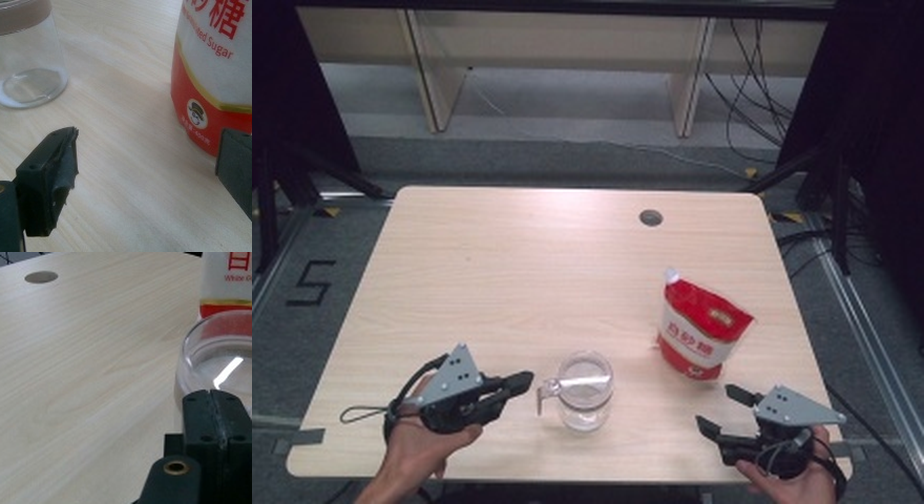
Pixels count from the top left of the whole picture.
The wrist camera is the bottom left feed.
[request] i need the depth for the surface at 110,293
In metres, please. Return JSON.
[reply] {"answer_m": 0.475}
[request] I'd like the distance from the camera to the surface at 220,439. In metres, please. Return JSON.
[reply] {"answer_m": 0.079}
[request] How far are the surface at 141,438 and the surface at 220,439 from each other? In metres, please. Return JSON.
[reply] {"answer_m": 0.186}
[request] Based on this photo, what's the distance between the surface at 97,445 and the surface at 74,493? In metres, please. Return JSON.
[reply] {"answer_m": 0.044}
[request] Where along the depth axis is the surface at 37,291, counting from the camera? In metres, please. Return JSON.
[reply] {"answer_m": 0.484}
[request] What's the distance to the surface at 97,445 from the camera position? In metres, please. Return JSON.
[reply] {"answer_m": 0.259}
[request] Check which of the surface at 141,438 and the surface at 26,397 is farther from the camera. Return JSON.
[reply] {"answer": "surface at 26,397"}
